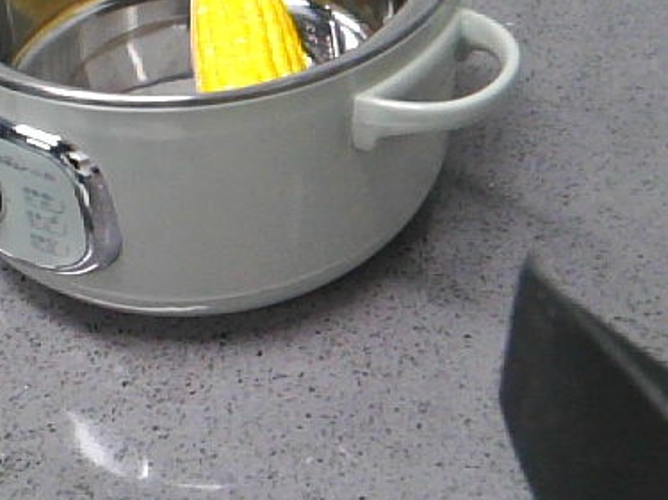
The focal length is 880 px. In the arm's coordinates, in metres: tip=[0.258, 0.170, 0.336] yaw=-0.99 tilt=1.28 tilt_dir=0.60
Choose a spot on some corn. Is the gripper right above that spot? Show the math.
Corn: at (243, 24)
Going straight down, the gripper lands: below the picture
Error right in the picture: about -0.002 m
Error up in the picture: about 0.266 m
Picture right, in the arm's axes = (cos(yaw), sin(yaw)) = (cos(-0.99), sin(-0.99)) = (0.549, -0.836)
Picture up, in the arm's axes = (-sin(yaw), cos(yaw)) = (0.836, 0.549)
Move = error right * picture right + error up * picture up = -0.002 * (0.549, -0.836) + 0.266 * (0.836, 0.549) = (0.221, 0.148) m
Goal = tip + move = (0.258, 0.170) + (0.221, 0.148) = (0.479, 0.318) m
Distance to move = sqrt(0.221^2 + 0.148^2) = 0.266 m
Lined up (within 0.02 m)? 0.266 >= 0.02, so no
